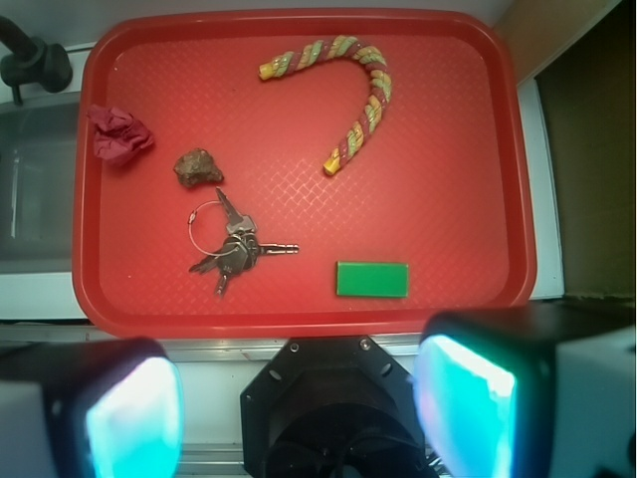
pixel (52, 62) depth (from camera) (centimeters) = 28
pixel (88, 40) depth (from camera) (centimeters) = 31
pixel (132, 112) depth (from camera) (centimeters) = 30
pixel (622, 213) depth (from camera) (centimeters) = 24
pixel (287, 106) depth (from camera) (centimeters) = 30
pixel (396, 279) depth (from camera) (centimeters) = 28
